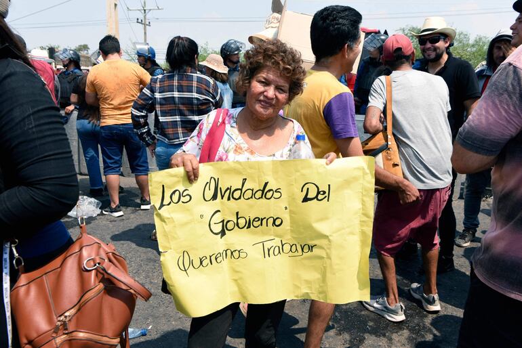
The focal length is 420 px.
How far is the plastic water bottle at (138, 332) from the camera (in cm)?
284.6
